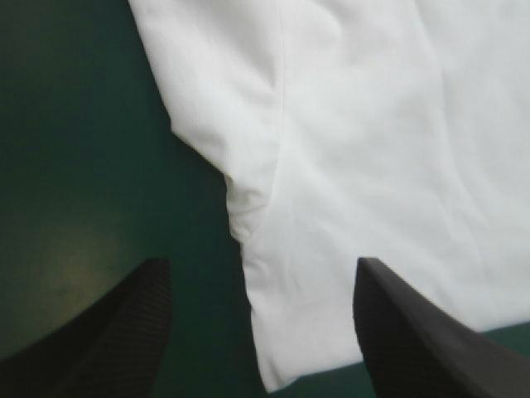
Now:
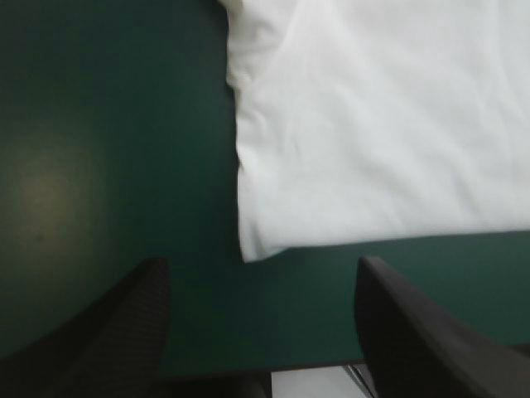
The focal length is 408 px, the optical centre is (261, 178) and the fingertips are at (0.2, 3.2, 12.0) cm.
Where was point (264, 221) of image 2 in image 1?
[278, 356]
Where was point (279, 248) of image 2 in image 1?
[294, 377]
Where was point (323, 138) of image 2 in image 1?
[317, 272]
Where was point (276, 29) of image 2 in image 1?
[262, 192]
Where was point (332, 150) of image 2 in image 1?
[326, 280]
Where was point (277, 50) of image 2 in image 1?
[267, 207]
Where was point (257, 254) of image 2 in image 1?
[277, 386]
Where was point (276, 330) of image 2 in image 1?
out of view
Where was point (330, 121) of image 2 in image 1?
[320, 255]
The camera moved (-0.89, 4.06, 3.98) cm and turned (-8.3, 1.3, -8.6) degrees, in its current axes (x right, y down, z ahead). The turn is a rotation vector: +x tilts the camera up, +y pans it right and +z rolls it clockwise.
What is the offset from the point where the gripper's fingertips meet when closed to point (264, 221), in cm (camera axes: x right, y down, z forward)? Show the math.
Same point in image 1: (278, 356)
Lens distortion: small
Without the rotation = (278, 356) rotated by (8.3, -1.3, 8.6) degrees = (247, 289)
Disparity in y = 289 - 221 = 68 px
Pixels from centre = 289 - 178 = 111 px
Depth = (focal length · move down - pixels from centre · move ahead) / disparity = (408 · 4.06 - 111 · 3.98) / 68 = (1656.48 - 441.78) / 68 = 1214.7 / 68 = 17.9 cm
Right of the camera = (x - centre x) · depth / focal length = (264 - 261) · 17.9 / 408 = 0.1 cm
Down from the camera = (y - centre y) · depth / focal length = (221 - 178) · 17.9 / 408 = 1.9 cm
From the fingertips = (right, down, depth) - fingertips = (0.1, 1.9, 17.9) - (0.2, 3.2, 12.0) = (-0.1, -1.3, 5.9) cm
If I closed now, would that point be between the fingertips? no
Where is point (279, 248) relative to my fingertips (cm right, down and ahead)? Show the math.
Same point in image 1: (294, 377)
Lens distortion: small
Without the rotation = (294, 377) rotated by (8.3, -1.3, 8.6) degrees = (259, 310)
Disparity in y = 310 - 248 = 62 px
Pixels from centre = 310 - 178 = 132 px
Depth = (focal length · move down - pixels from centre · move ahead) / disparity = (408 · 4.06 - 132 · 3.98) / 62 = (1656.48 - 525.36) / 62 = 1131.12 / 62 = 18.2 cm
Right of the camera = (x - centre x) · depth / focal length = (279 - 261) · 18.2 / 408 = 0.8 cm
Down from the camera = (y - centre y) · depth / focal length = (248 - 178) · 18.2 / 408 = 3.1 cm
From the fingertips = (right, down, depth) - fingertips = (0.8, 3.1, 18.2) - (0.2, 3.2, 12.0) = (0.6, -0.1, 6.2) cm
If I closed now, would that point be between the fingertips? no
